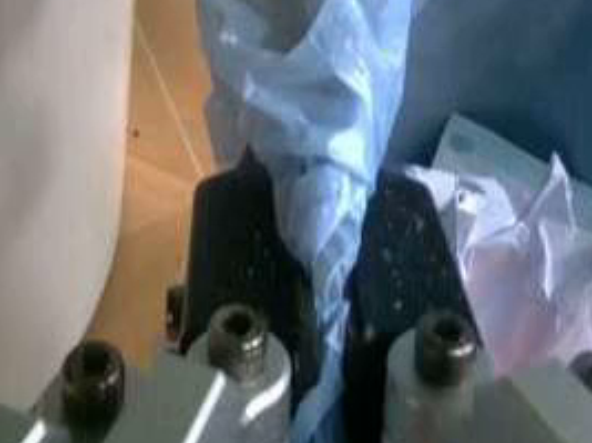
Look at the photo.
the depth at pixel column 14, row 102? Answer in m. Roughly 0.270 metres
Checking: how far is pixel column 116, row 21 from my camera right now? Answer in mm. Roughly 330 millimetres
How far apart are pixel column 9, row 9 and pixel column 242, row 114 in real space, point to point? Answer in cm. Roughly 15.8 centimetres
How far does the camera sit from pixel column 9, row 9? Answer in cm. Roughly 23.9 centimetres
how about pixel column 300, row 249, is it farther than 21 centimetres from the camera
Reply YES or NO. NO
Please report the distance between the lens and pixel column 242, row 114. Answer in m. Roughly 0.116 metres
